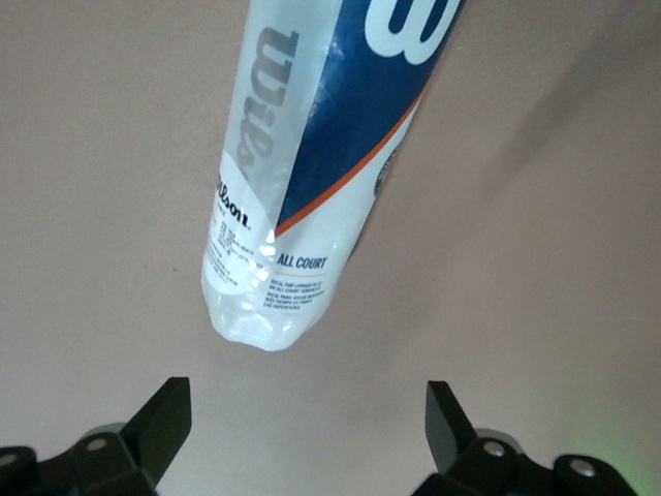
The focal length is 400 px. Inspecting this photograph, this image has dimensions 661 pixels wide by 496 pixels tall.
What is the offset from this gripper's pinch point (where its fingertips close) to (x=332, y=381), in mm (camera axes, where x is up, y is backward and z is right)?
(-47, -173, 9)

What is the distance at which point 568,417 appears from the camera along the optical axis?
0.33 m

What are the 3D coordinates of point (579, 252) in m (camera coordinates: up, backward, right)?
(0.000, -0.239, 0.148)

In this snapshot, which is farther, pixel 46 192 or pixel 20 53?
pixel 46 192

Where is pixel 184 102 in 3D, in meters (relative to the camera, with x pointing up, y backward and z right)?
(0.080, -0.214, -0.080)

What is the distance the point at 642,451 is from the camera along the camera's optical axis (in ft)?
1.13

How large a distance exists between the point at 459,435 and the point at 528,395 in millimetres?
245

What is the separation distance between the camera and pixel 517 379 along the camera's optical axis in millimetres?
310

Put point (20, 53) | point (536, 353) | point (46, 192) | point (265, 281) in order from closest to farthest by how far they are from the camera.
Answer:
point (265, 281), point (20, 53), point (46, 192), point (536, 353)

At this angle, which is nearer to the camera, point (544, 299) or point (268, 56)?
point (268, 56)

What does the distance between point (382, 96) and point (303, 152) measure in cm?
3.4

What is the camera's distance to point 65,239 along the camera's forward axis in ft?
0.91

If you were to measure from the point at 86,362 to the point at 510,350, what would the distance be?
0.36 meters

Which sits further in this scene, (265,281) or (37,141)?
(37,141)

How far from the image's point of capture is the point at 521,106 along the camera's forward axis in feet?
0.64

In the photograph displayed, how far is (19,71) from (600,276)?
1.165 ft

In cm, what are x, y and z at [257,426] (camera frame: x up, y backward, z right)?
(-17.0, -39.0, -7.4)

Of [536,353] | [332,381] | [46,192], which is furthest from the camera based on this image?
[332,381]

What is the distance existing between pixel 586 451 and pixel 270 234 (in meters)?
0.36

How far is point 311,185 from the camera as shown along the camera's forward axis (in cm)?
15.4

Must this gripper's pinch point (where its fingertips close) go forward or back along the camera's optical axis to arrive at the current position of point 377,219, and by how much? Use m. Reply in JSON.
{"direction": "forward", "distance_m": 0.078}

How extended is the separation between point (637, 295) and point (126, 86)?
1.074 ft

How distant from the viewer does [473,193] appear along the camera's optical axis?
0.23m

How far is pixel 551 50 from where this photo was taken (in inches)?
7.11

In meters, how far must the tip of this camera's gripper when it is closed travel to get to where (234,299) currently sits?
0.06

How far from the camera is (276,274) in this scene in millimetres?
180

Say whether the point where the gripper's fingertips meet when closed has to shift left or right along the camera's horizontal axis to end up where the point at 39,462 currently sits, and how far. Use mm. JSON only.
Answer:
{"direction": "left", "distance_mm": 67}
